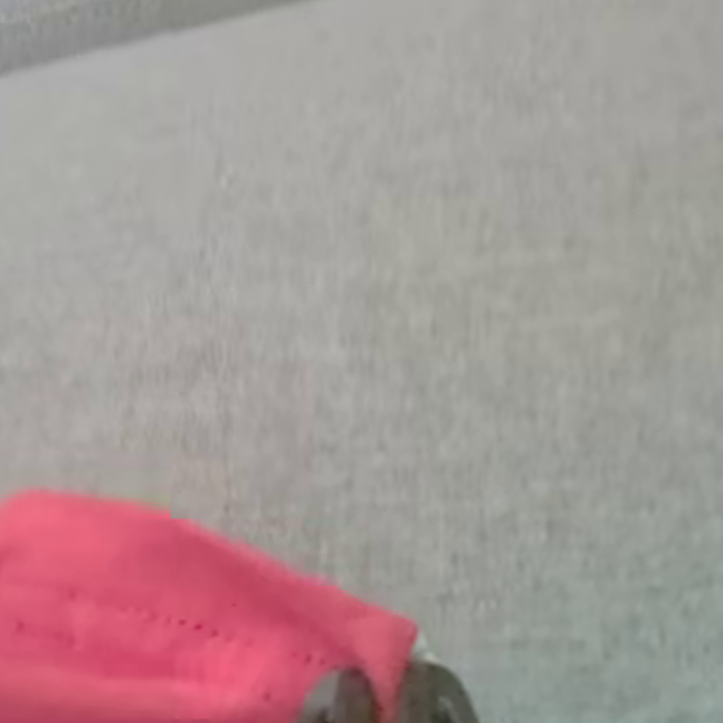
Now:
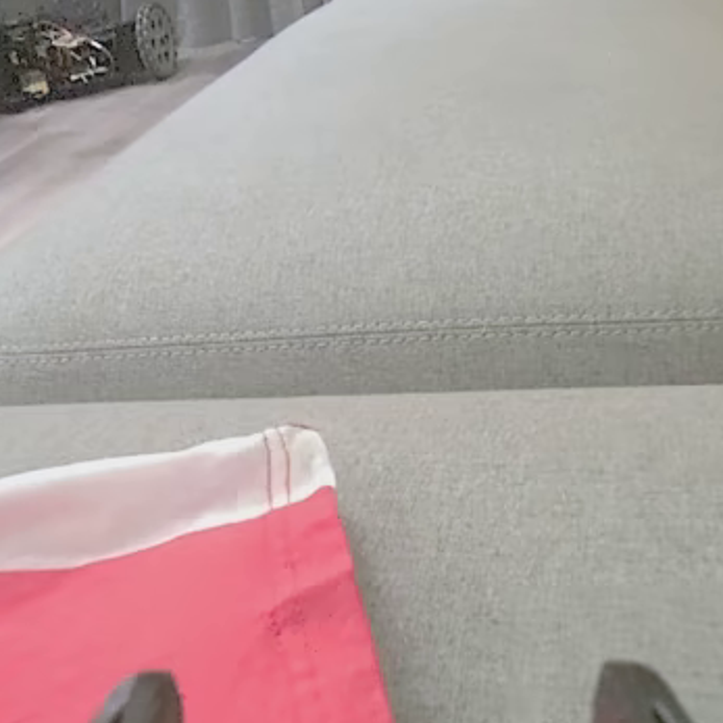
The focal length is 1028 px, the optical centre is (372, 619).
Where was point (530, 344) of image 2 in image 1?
out of view
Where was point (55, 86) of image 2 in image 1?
out of view
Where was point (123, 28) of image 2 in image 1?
out of view
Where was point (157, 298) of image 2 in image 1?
out of view
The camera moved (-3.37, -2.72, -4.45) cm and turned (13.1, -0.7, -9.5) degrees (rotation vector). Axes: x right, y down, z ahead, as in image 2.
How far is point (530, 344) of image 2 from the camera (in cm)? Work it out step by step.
Same point in image 1: out of view, so can't triangulate
Depth ≈ 49.8 cm
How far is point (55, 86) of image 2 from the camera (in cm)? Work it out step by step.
Same point in image 1: out of view, so can't triangulate
Depth ≈ 296.5 cm
